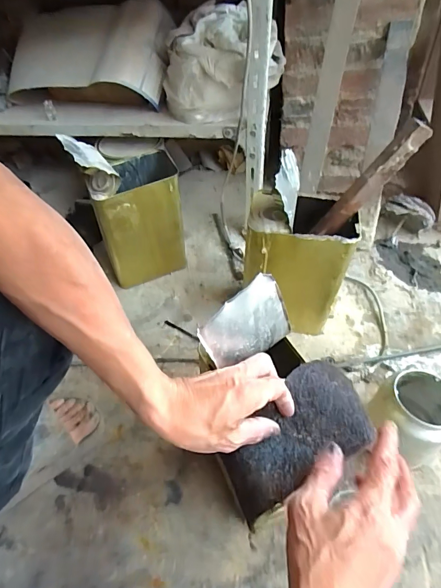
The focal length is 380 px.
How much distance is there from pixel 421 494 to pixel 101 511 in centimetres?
47.3

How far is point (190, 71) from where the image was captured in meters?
0.70

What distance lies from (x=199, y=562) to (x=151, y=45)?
93.9cm

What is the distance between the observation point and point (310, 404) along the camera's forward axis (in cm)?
43.3

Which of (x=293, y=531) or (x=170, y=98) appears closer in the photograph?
(x=293, y=531)

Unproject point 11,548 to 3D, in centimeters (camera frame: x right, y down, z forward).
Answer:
(-30.1, 35.7, 56.2)

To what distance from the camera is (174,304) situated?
0.82m

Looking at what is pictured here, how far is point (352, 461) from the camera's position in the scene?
1.300 feet

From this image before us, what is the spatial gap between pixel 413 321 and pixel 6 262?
0.76 meters

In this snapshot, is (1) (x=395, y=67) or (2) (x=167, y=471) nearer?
(2) (x=167, y=471)

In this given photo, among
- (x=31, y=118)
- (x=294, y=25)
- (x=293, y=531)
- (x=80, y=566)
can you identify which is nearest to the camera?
(x=293, y=531)

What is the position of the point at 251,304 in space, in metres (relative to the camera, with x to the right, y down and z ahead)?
(0.030, 0.009, 0.402)

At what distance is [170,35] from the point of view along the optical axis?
0.70 m

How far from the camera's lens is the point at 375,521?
12.45 inches

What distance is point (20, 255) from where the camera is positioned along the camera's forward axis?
26.1 cm

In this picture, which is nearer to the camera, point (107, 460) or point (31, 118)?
point (107, 460)

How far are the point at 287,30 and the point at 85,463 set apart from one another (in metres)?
0.89

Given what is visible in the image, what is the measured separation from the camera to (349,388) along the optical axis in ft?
1.46

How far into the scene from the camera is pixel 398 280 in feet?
2.85

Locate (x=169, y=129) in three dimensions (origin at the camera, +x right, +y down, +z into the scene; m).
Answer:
(-0.110, -0.352, 0.772)

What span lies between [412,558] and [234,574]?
0.780 feet

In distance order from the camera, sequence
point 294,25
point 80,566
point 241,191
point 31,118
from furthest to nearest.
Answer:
point 241,191
point 31,118
point 294,25
point 80,566

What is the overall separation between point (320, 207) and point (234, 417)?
0.42 m
